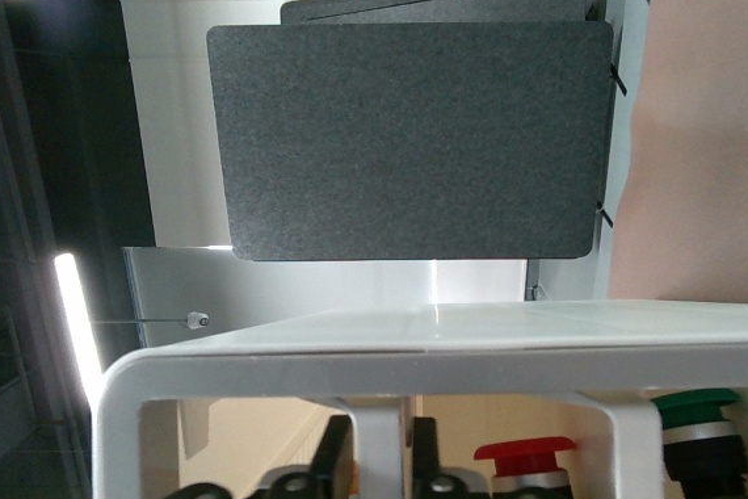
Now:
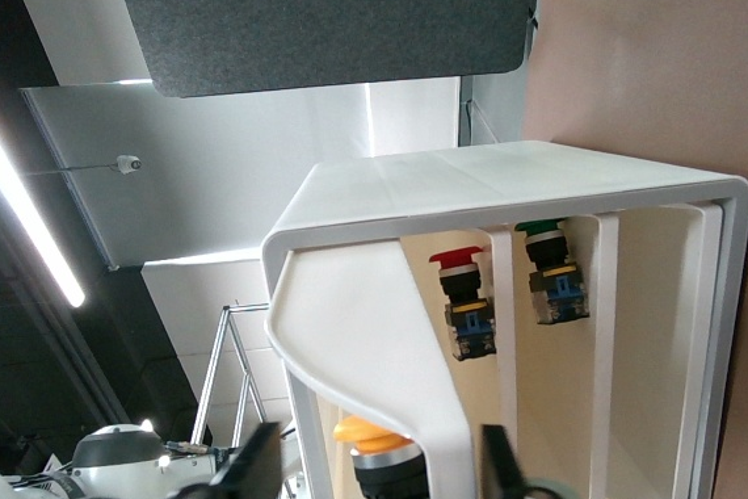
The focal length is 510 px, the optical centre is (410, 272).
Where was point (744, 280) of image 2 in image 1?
out of view
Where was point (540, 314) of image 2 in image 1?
out of view
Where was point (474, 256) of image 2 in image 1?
[561, 457]
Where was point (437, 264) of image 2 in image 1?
[489, 465]
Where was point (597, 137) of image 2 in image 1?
[736, 289]
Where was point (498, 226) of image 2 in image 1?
[621, 393]
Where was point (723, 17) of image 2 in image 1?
out of view
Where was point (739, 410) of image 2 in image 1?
out of view
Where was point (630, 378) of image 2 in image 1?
out of view
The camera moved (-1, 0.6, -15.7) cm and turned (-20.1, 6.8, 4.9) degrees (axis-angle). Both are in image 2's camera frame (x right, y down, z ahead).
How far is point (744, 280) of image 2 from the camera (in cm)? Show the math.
In image 1: out of view, so can't triangulate
Depth by eye: about 32.4 cm
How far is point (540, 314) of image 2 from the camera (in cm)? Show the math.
In image 1: out of view, so can't triangulate
Depth by eye: about 37.6 cm
